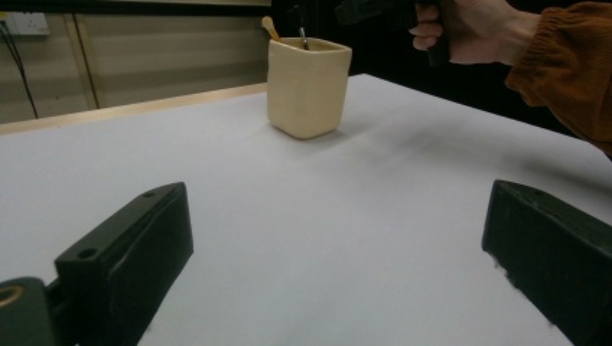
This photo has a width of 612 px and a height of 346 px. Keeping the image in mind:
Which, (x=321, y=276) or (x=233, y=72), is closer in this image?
(x=321, y=276)

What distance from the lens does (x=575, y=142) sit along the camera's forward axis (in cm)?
49.6

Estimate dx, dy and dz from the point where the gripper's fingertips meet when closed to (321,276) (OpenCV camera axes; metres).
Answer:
(0.001, 0.066, 0.107)

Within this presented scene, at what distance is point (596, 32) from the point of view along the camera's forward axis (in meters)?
0.303

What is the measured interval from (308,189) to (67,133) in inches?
11.29

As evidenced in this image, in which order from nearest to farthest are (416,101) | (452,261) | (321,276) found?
1. (321,276)
2. (452,261)
3. (416,101)

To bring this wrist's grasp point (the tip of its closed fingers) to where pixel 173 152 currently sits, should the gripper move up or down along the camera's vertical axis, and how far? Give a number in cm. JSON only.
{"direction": "up", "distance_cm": 2.9}

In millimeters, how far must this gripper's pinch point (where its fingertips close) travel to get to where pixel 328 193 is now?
195

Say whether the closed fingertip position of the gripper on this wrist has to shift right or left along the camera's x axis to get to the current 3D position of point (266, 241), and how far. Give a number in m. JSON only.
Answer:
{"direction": "left", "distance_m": 0.041}

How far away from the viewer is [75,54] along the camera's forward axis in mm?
1201

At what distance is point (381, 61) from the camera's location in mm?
1190

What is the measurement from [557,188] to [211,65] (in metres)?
1.588

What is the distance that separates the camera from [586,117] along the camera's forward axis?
321 millimetres

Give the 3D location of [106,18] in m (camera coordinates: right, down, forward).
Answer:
(-0.788, -0.614, 1.227)

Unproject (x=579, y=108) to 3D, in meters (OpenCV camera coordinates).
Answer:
(0.285, -0.066, 0.321)

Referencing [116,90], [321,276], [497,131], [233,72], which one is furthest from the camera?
[233,72]

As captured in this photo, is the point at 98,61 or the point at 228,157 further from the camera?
the point at 98,61

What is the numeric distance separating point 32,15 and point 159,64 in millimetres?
459

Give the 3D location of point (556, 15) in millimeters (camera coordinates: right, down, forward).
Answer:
(266, -167, 328)

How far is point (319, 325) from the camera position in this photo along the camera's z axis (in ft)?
0.616

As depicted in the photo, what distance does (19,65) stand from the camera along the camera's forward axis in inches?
42.75

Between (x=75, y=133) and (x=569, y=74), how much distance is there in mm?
542

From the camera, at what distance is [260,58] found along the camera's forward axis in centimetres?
181.0

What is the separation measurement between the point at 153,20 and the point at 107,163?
1.306 m

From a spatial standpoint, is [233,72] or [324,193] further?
[233,72]

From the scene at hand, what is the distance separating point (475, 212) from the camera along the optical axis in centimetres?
30.5

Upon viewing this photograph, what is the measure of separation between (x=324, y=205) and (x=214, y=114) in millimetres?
239
